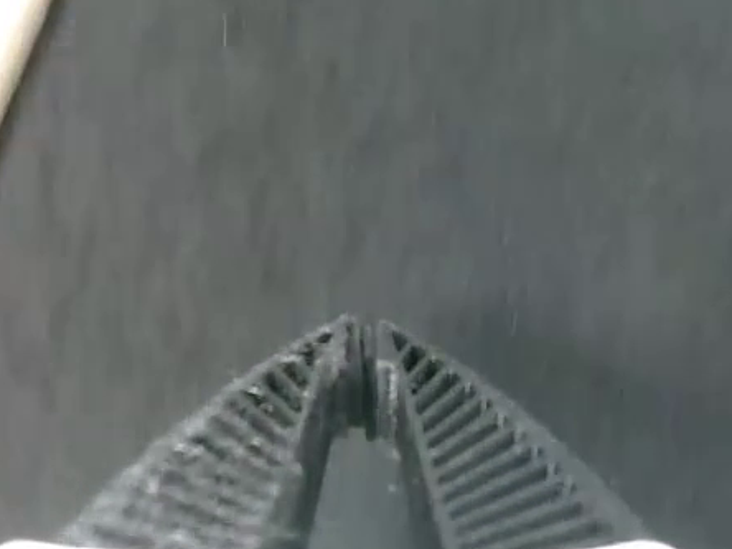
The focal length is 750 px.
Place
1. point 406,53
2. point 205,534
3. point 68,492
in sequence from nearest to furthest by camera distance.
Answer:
1. point 205,534
2. point 68,492
3. point 406,53

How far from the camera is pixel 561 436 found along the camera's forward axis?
155 mm

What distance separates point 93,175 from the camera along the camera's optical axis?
0.17 m

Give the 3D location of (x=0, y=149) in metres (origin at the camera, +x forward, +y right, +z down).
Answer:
(0.171, -0.081, -0.028)

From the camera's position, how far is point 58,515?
153mm

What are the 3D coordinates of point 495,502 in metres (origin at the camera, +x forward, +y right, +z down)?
(0.089, 0.015, 0.026)

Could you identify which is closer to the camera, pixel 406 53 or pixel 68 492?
pixel 68 492

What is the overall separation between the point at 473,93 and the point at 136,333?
92 mm

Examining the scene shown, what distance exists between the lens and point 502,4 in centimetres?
17.7

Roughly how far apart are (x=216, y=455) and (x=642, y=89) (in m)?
0.13

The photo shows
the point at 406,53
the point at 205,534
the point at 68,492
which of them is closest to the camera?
the point at 205,534

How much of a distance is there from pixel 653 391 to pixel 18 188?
0.471ft

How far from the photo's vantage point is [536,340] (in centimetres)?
15.9

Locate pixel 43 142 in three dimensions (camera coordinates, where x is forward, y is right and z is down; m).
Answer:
(0.171, -0.072, -0.030)

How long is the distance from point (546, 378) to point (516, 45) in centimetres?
7.8

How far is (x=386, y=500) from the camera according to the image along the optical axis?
0.15m

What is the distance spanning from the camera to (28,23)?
0.18 metres

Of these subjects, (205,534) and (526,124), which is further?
(526,124)

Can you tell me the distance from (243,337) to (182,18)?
0.256 feet

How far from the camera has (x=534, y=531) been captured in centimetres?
8.5

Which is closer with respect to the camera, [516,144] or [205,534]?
[205,534]

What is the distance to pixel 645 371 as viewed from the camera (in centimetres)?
15.7

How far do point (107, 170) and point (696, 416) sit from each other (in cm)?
13.7
